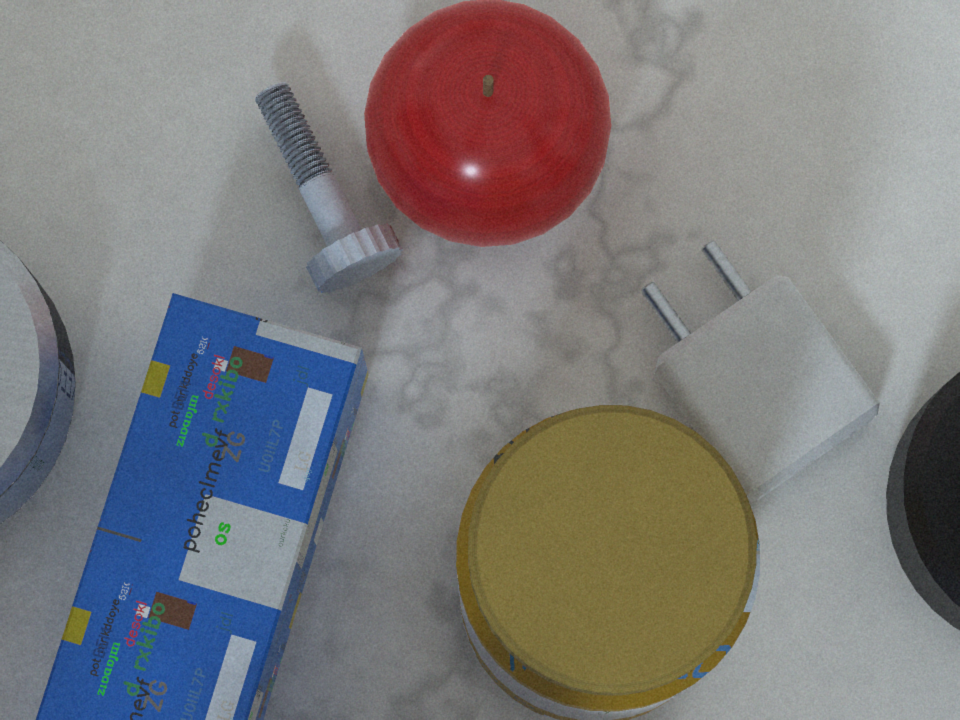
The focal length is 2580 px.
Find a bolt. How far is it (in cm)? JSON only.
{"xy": [325, 200], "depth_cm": 65.2}
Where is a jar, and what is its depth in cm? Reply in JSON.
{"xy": [605, 563], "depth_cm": 53.9}
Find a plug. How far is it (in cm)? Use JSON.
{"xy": [761, 379], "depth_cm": 64.5}
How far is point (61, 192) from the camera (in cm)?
67.0
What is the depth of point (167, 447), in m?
0.618
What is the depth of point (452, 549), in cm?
65.4
